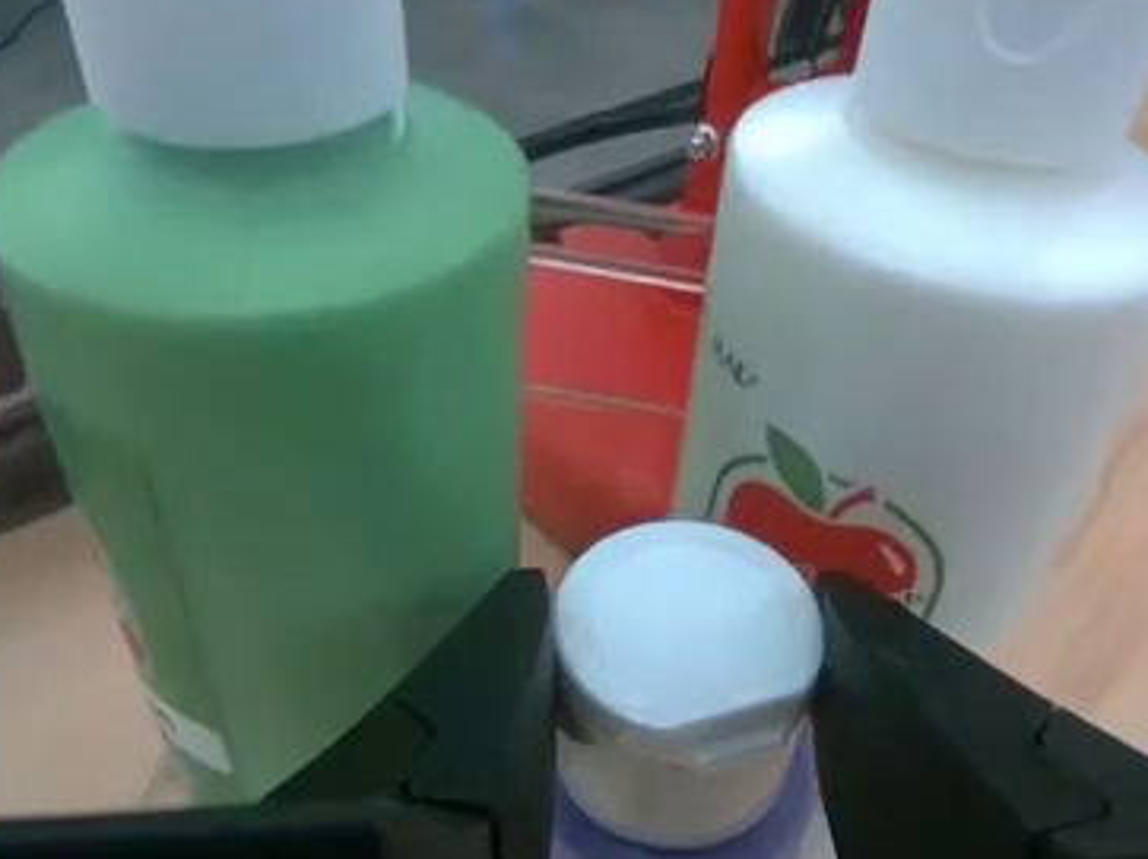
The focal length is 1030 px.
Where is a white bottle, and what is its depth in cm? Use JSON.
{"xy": [965, 242], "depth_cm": 9.2}
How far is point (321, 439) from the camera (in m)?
0.092
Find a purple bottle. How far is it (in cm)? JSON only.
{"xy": [683, 613], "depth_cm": 9.9}
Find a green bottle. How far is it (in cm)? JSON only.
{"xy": [252, 223], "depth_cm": 8.4}
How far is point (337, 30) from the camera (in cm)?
8.2
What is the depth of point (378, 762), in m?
0.064
